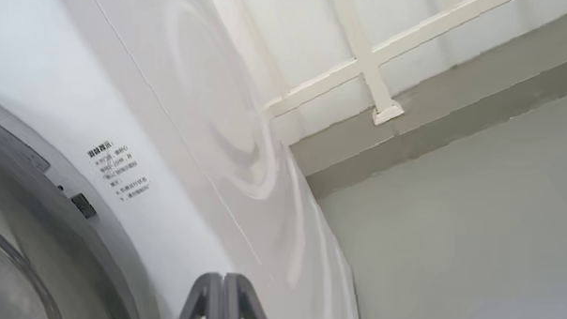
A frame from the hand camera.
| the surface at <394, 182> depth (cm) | 109.6 |
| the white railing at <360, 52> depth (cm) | 117.0 |
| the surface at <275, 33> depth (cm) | 119.1 |
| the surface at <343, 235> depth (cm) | 100.2 |
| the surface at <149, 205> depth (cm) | 34.2 |
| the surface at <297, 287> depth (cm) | 50.5 |
